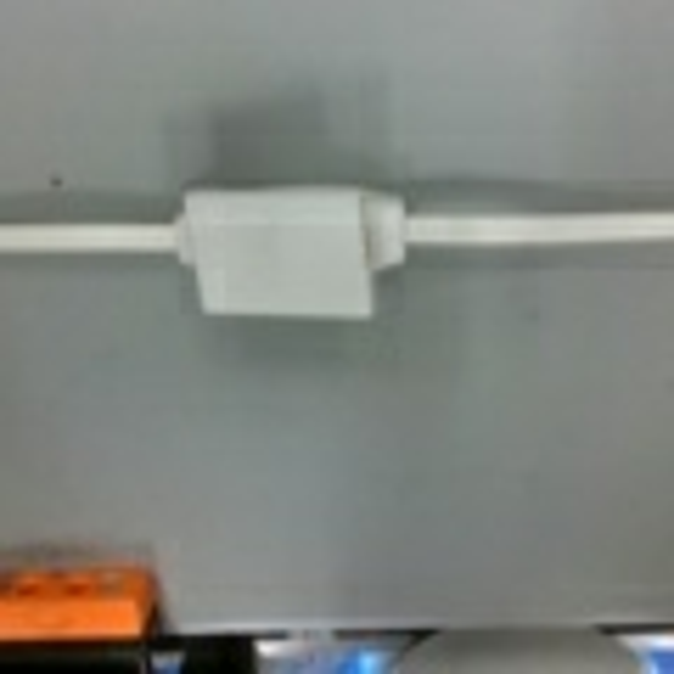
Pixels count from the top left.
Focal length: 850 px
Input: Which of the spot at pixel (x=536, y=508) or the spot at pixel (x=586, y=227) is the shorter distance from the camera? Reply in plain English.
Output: Measured from the camera, the closer of the spot at pixel (x=536, y=508) and the spot at pixel (x=586, y=227) is the spot at pixel (x=586, y=227).
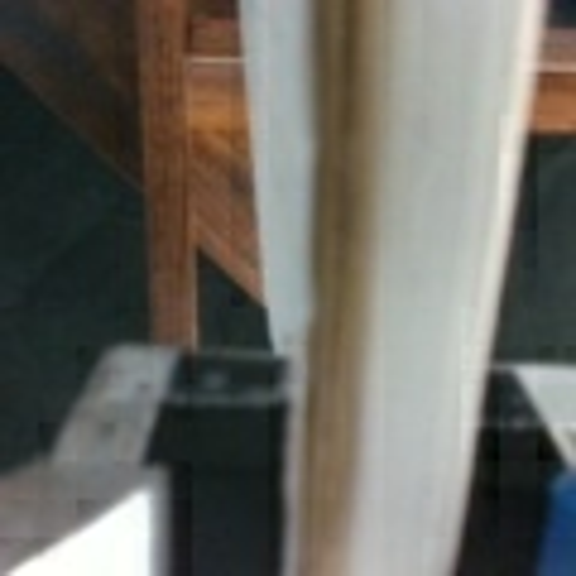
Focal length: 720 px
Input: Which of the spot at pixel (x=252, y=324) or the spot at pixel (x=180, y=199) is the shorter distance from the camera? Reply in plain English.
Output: Measured from the camera, the closer of the spot at pixel (x=252, y=324) and the spot at pixel (x=180, y=199) is the spot at pixel (x=180, y=199).
